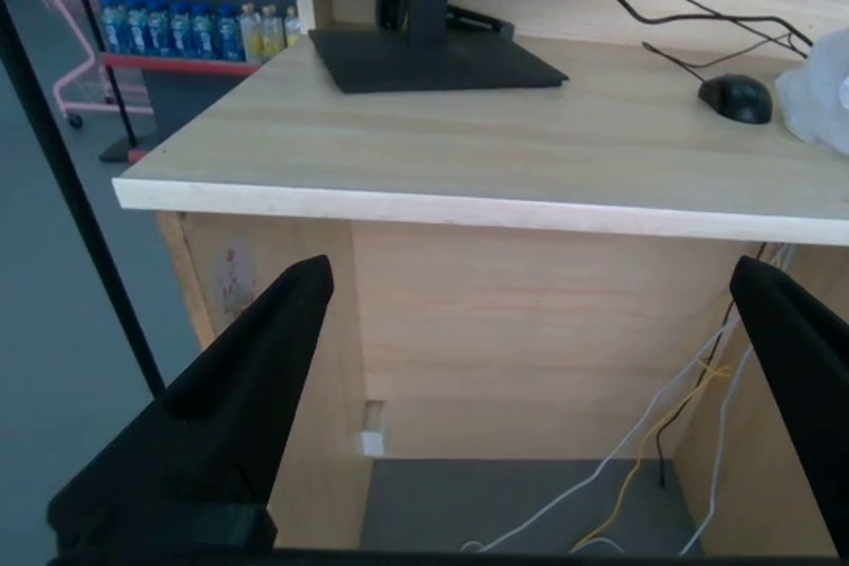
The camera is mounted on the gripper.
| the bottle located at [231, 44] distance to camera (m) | 1.56 |
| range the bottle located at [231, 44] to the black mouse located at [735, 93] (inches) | 64 |
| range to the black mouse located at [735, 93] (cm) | 49 |
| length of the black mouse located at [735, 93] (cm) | 7 |
